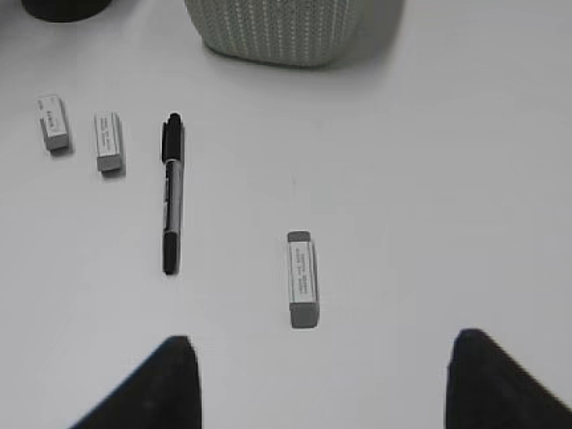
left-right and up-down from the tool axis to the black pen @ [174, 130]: 10.4cm to the left and 4.6cm down
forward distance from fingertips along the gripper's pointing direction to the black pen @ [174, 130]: 36.4cm
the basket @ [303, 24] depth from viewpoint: 48.3cm
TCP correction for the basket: 1.1cm to the left and 2.2cm up
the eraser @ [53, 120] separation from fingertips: 41.8cm
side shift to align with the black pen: 10.4cm to the left
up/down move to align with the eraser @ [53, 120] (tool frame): 3.9cm down
